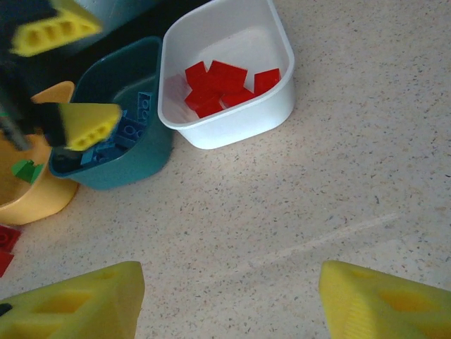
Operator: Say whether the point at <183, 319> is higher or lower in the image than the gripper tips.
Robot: Lower.
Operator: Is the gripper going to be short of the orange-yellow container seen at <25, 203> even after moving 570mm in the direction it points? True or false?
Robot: False.
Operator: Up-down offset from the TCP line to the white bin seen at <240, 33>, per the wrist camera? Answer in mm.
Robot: 77mm up.
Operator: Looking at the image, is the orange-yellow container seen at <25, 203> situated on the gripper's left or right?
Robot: Left.
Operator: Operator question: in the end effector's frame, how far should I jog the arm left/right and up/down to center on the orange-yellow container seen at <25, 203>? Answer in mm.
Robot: 264mm left / 120mm down.
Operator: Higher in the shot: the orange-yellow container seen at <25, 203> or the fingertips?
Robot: The orange-yellow container seen at <25, 203>.
